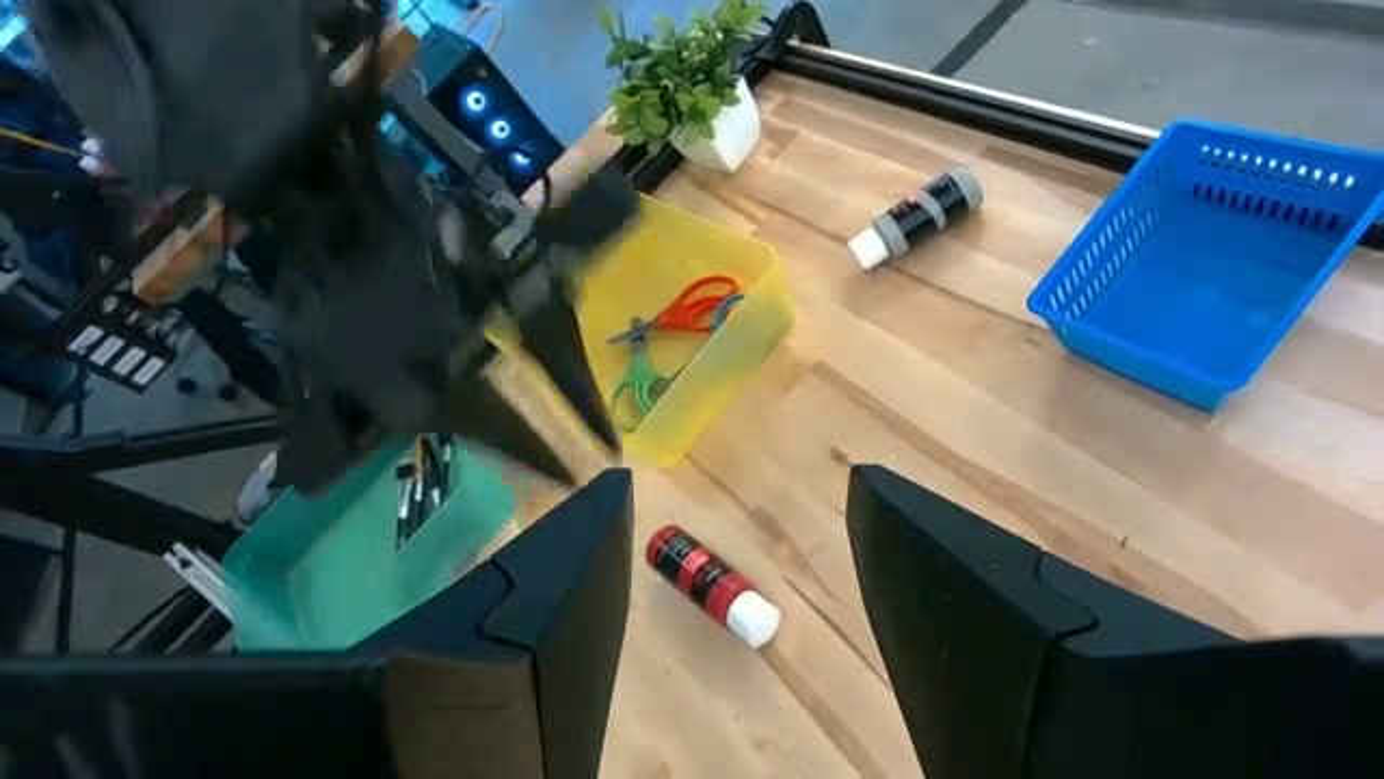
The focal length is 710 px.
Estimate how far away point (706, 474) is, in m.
0.524
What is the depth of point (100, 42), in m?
0.191
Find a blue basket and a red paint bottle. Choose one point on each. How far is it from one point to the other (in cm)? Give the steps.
Blue basket: pixel (1175, 293), depth ~ 42.1 cm
Red paint bottle: pixel (680, 559), depth ~ 46.1 cm
Offset in the image plane ~ 34.4 cm
Depth offset = 46.1 - 42.1 = 4.0 cm
Straight-line distance = sqrt(offset in the image plane**2 + depth offset**2) = sqrt(34.4**2 + 4.0**2) = 34.6 cm
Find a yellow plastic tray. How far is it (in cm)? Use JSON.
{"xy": [675, 249], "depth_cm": 65.8}
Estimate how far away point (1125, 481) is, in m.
0.387
